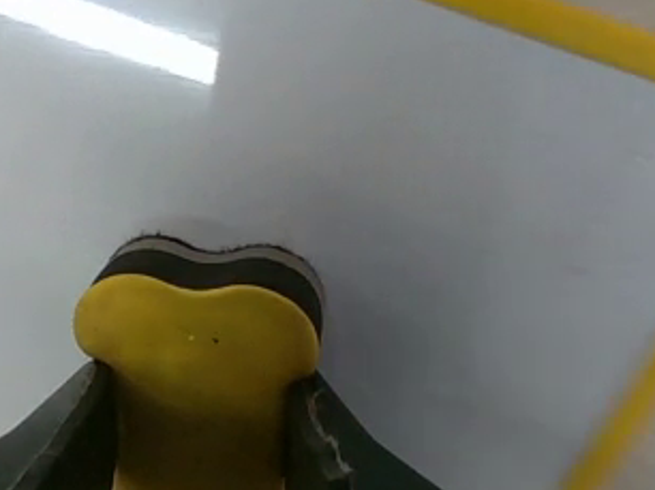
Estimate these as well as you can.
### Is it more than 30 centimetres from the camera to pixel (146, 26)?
No

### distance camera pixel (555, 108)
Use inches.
Pixel (555, 108) sits about 5.6 inches away.

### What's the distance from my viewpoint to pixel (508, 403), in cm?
The depth is 16.0 centimetres.

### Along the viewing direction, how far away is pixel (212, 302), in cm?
12.9 centimetres from the camera.

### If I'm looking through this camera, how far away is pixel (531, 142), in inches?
5.7 inches from the camera.

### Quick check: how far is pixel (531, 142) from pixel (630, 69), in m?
Roughly 0.018 metres.

